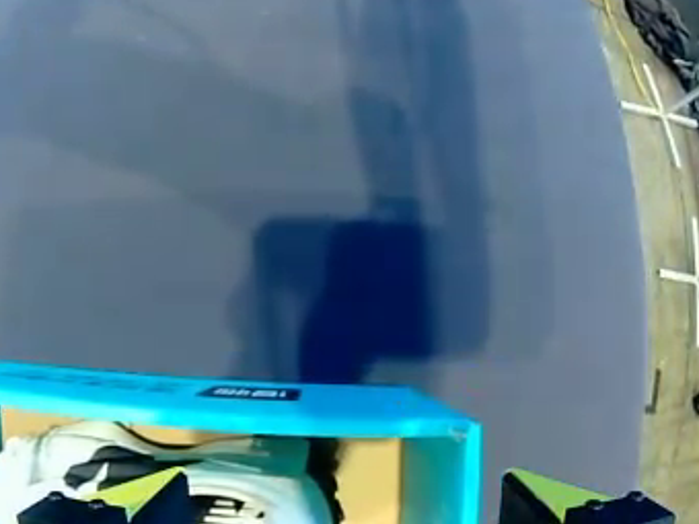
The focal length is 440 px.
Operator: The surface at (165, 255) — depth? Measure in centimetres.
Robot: 32.0 cm
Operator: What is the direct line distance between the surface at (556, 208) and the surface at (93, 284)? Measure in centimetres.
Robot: 39.7 cm
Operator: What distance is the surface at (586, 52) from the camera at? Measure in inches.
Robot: 15.5 in
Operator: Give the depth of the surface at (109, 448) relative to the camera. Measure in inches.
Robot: 9.6 in
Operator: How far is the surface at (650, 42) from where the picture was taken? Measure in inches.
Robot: 53.6 in
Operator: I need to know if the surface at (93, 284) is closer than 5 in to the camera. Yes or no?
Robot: No
